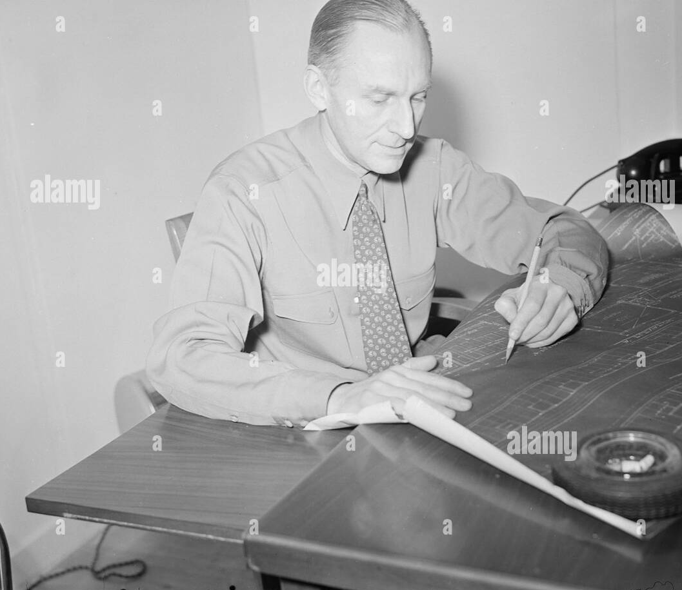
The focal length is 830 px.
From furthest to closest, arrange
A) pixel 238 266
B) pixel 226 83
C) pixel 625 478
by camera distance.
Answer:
pixel 226 83 → pixel 238 266 → pixel 625 478

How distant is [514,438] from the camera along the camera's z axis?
98 cm

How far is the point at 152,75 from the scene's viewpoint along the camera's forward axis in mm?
2049

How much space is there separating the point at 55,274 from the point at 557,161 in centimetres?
165

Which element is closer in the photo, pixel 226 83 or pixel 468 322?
pixel 468 322

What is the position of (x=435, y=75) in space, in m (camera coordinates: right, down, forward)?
(0.29, -0.68, 2.58)

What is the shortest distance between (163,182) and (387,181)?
63cm

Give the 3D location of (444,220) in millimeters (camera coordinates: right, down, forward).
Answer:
(234, -169, 1877)

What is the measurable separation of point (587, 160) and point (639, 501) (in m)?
2.08

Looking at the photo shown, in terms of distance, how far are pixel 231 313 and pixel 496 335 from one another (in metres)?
0.44

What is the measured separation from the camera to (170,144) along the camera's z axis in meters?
2.10

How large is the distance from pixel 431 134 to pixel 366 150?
1063mm

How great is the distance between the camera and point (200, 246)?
1.45 metres

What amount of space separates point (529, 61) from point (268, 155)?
4.22 feet

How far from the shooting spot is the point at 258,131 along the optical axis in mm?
2640

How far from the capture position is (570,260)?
5.14 ft

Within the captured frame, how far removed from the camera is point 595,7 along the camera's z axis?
101 inches

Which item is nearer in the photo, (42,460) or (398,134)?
(398,134)

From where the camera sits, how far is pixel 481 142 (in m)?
2.65

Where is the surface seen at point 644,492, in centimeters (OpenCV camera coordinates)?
(29, 19, 80)

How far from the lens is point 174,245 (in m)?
1.65

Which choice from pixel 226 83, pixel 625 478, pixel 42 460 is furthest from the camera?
pixel 226 83

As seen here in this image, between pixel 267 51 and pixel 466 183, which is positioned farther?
pixel 267 51
